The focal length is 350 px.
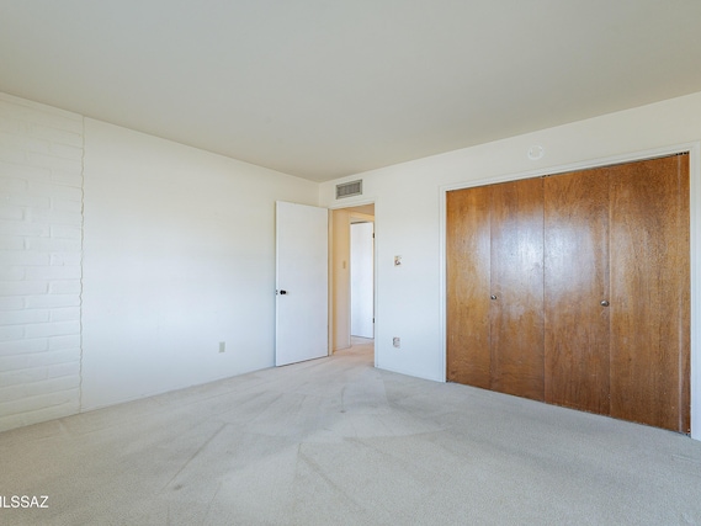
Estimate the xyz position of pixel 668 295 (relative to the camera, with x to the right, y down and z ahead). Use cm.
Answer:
(245, 25, 285)

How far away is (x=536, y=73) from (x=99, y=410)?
433 cm

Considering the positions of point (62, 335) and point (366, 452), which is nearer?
point (366, 452)

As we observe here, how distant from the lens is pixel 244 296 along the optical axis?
4.27 meters

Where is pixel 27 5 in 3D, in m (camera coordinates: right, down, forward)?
(-1.64, -1.31, 1.73)

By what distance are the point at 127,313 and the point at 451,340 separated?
3313 mm

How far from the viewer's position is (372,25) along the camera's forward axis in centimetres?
194

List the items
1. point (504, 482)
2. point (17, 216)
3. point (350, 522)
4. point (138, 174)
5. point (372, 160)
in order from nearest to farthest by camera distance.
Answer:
point (350, 522) < point (504, 482) < point (17, 216) < point (138, 174) < point (372, 160)

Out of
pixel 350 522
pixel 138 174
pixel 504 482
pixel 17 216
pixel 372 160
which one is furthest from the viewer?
pixel 372 160

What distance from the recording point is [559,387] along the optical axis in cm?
331

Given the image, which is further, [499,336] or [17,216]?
[499,336]

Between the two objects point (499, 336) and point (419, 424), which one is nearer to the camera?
point (419, 424)

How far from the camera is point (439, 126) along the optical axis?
329cm

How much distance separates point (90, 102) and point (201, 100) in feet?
3.01

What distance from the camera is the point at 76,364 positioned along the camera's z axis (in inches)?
115

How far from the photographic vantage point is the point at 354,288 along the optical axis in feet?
22.7

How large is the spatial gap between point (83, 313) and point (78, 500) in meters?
1.67

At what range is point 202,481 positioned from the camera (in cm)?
201

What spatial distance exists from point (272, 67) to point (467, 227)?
253 cm

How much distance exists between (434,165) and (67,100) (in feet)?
11.5

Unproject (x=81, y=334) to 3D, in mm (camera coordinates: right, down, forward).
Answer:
(-2328, 619, 2964)

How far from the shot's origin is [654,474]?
222cm

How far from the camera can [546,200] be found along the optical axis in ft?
11.2
